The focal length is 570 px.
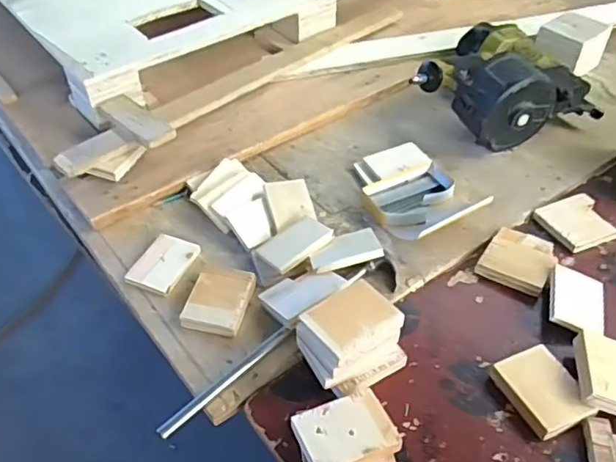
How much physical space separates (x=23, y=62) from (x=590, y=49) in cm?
100.7

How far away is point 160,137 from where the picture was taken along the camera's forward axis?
2.802ft

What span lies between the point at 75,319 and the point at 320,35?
94.5 centimetres

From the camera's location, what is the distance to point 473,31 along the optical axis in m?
1.02

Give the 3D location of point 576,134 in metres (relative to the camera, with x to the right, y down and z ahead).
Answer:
(0.422, -0.148, 0.939)

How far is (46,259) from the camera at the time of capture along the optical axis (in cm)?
158.8

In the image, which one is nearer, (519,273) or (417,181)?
(519,273)

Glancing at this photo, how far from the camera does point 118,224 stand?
0.80 meters

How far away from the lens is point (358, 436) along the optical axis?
547 millimetres

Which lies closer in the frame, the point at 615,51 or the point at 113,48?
the point at 113,48

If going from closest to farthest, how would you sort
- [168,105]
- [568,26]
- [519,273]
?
[519,273] → [168,105] → [568,26]

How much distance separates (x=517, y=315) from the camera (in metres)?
0.70

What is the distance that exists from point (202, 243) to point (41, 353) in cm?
83.8

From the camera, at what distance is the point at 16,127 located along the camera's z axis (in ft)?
3.15

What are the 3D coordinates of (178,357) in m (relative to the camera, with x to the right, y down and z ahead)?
(-0.154, 0.151, 0.658)

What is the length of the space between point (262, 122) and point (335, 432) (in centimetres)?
55.5

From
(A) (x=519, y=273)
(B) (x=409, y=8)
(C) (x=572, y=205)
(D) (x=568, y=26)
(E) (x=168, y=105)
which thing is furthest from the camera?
(B) (x=409, y=8)

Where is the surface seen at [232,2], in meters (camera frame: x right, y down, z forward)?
(-0.139, -0.406, 1.067)

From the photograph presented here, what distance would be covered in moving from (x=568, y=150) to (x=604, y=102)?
14.8cm

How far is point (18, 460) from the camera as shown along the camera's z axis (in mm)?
1199

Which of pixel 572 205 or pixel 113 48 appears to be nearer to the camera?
pixel 572 205

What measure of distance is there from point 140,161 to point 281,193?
230 millimetres

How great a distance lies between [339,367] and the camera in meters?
0.57
